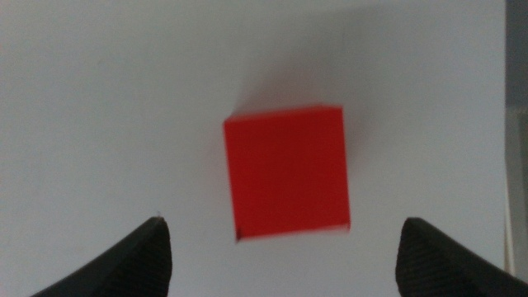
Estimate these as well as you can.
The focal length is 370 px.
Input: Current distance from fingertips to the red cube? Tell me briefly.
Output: I'd put it at 4.3 cm.
